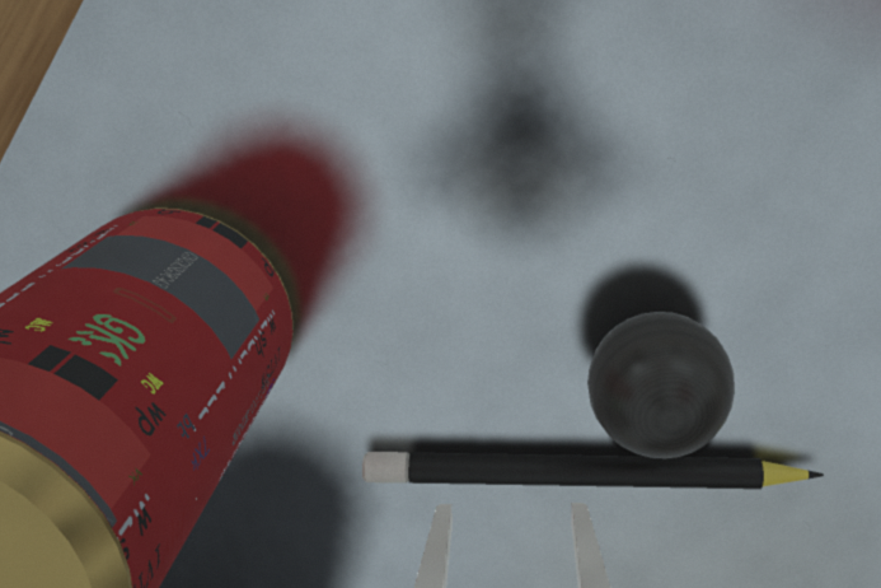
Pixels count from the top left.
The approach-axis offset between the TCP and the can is 5 mm.
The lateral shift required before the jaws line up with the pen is 20 mm to the right.
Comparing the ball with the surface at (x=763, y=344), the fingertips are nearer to the ball.
